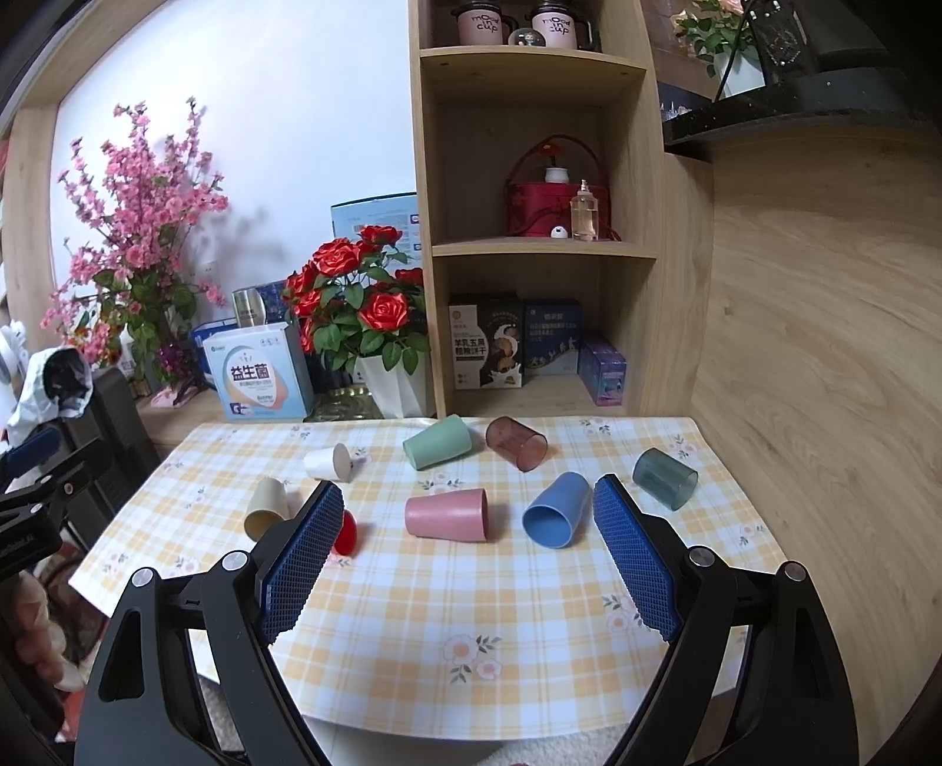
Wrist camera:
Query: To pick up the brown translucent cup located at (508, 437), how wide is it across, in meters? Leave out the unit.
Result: 0.07
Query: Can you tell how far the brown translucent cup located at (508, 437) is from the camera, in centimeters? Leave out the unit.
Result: 61
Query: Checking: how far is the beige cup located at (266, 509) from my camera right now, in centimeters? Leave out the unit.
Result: 44
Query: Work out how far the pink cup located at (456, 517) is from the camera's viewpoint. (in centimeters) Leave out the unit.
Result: 44
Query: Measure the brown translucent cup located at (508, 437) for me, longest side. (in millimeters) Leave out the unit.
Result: 110
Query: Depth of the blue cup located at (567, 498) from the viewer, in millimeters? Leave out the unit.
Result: 447
